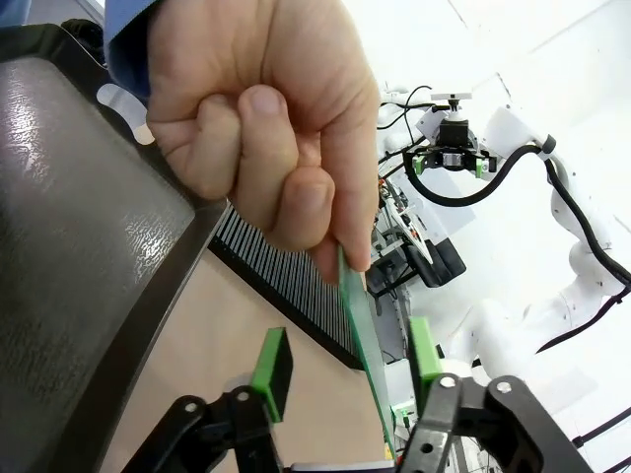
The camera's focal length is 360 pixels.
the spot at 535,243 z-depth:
3.23 meters.
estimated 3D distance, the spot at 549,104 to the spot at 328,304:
4.58 meters.
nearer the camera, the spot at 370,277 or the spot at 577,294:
The spot at 577,294.
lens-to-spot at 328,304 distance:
0.60 meters.
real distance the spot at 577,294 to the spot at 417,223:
1.88 meters.
